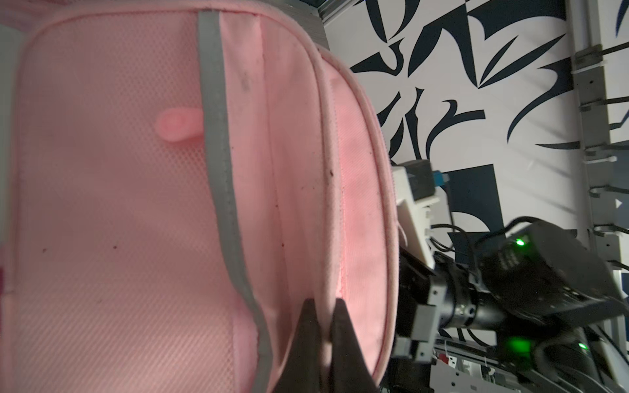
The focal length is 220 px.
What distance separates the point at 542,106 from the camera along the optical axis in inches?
17.38

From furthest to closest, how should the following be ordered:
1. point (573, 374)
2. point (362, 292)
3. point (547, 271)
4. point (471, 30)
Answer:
point (471, 30), point (573, 374), point (547, 271), point (362, 292)

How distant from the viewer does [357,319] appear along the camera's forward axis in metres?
0.116

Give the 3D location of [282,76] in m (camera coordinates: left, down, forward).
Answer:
(0.016, -0.042, 0.088)

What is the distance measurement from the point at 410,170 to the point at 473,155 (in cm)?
46.7

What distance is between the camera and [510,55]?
0.444 meters

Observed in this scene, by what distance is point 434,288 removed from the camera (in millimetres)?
168

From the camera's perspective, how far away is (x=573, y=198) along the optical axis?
458 mm

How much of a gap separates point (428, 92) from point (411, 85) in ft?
0.149

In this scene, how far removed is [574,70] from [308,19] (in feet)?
1.754

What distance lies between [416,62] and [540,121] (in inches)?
11.10

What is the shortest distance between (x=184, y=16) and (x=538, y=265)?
0.239m

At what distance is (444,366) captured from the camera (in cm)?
38.8

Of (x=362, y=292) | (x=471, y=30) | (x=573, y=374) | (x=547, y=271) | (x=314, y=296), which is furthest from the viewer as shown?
(x=471, y=30)

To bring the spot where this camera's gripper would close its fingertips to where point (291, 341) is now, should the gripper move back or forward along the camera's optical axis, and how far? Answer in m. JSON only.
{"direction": "back", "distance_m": 0.022}

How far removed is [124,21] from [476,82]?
1.970 ft

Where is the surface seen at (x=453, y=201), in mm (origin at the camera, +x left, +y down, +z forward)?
(-353, 32, 589)

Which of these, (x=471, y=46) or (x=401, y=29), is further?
(x=401, y=29)

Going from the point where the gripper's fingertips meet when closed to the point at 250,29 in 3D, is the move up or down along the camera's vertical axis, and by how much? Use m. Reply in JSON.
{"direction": "up", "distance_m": 0.110}

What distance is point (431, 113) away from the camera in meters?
0.553

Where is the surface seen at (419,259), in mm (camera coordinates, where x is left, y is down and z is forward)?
(-80, 54, 180)

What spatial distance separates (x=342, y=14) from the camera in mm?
592

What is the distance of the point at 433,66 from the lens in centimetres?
52.2

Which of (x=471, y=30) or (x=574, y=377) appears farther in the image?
(x=471, y=30)

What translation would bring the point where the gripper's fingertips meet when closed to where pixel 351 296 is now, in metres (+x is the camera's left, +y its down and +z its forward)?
(-0.016, 0.002, 0.021)

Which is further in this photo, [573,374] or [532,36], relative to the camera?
[532,36]

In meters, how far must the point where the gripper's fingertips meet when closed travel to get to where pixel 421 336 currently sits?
0.119
